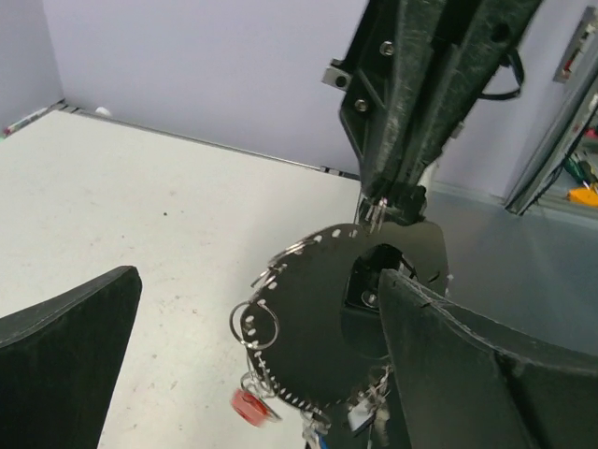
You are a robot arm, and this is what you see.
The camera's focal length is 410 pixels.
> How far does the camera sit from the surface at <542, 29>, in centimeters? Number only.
67.1
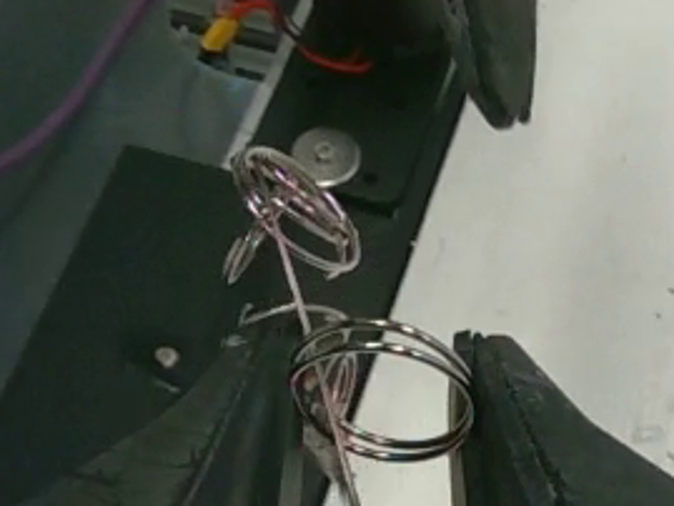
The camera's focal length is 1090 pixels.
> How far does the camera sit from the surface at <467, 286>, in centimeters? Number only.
44.2
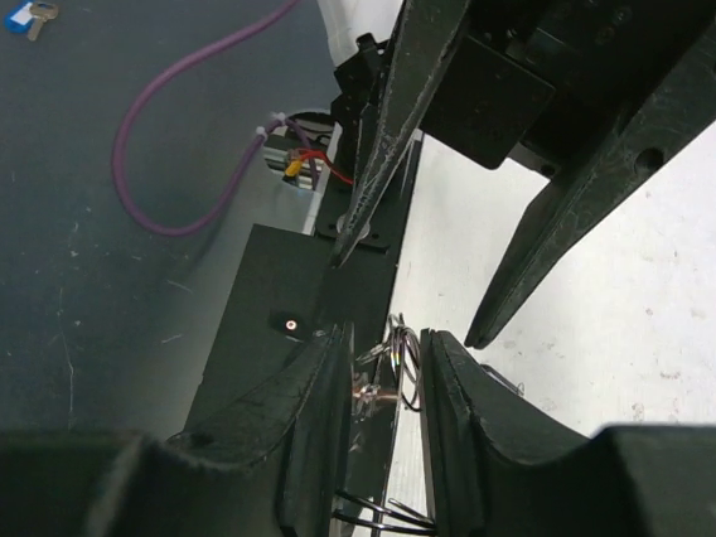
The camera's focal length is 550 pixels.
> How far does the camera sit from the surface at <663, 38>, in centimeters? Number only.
15.6
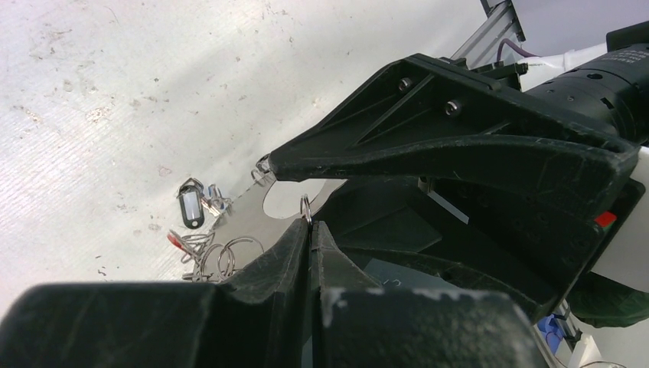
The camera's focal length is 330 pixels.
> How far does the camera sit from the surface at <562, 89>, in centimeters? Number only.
14.8
